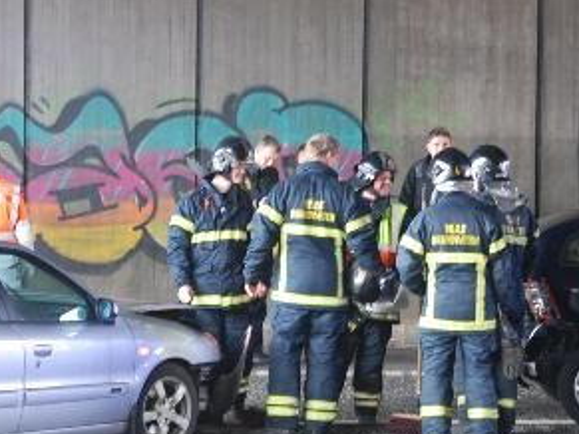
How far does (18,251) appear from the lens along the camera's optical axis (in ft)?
39.5

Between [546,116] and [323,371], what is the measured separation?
8183mm

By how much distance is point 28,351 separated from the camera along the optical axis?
11.7 m

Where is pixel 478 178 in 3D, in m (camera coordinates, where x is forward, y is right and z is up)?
(13.55, 1.19, 0.24)

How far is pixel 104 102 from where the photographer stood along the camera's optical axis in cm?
2083

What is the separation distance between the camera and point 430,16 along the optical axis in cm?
2108

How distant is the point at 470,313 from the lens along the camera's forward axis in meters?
12.7

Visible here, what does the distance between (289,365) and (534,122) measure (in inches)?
319

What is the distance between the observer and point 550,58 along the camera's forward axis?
21.2 m

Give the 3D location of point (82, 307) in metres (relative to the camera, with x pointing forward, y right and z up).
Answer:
(12.29, -1.19, -0.52)

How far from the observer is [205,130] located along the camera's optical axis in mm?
20910

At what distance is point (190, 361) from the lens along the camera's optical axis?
13053 millimetres

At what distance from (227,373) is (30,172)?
7160 mm

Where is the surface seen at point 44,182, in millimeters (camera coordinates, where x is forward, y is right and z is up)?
(20798, -2379, 339)

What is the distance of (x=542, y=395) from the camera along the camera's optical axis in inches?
639
